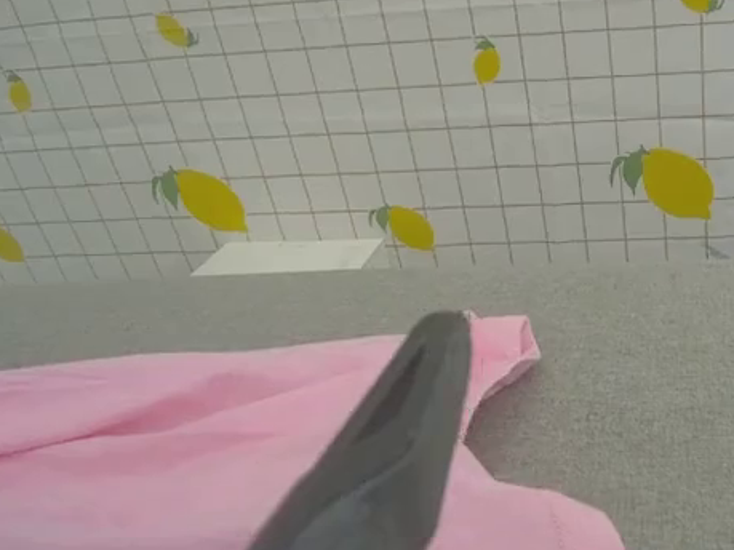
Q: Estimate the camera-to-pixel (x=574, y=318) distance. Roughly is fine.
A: 35cm
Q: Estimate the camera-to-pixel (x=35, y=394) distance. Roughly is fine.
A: 33cm
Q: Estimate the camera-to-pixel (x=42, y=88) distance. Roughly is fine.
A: 108cm
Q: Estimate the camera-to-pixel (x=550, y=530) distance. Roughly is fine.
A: 23cm
